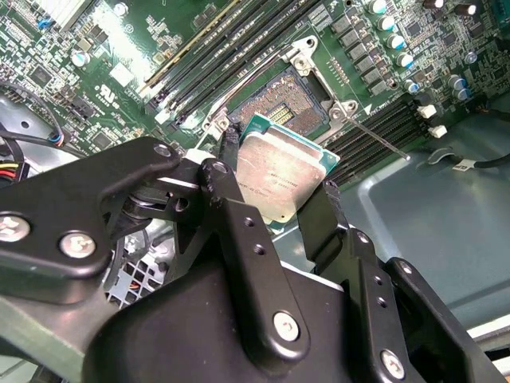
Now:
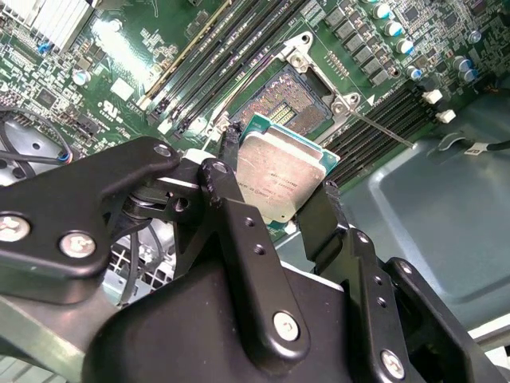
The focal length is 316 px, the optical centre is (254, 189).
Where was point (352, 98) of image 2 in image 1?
[350, 105]
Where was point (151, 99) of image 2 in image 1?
[151, 87]
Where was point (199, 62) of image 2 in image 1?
[203, 55]
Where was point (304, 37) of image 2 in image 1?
[308, 41]
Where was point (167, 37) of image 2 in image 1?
[173, 27]
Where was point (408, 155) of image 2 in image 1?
[399, 165]
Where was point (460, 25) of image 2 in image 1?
[459, 45]
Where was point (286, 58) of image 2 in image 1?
[290, 60]
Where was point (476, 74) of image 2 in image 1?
[468, 94]
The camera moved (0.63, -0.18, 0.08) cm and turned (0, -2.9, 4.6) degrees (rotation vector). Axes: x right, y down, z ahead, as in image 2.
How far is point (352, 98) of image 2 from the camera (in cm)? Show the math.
Same point in image 1: (350, 105)
Lens distortion: small
With the camera's turn undone = (350, 105) rotated by (0, 2.9, -4.6) degrees = (361, 95)
Disparity in x = 361 − 352 = 9 px, too small to triangulate
Depth ≈ 23.0 cm
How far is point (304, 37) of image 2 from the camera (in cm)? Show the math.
Same point in image 1: (308, 41)
Lens distortion: small
With the camera's turn undone = (308, 41) rotated by (0, 2.9, -4.6) degrees = (312, 35)
Disparity in x = 312 − 304 = 8 px, too small to triangulate
Depth ≈ 20.7 cm
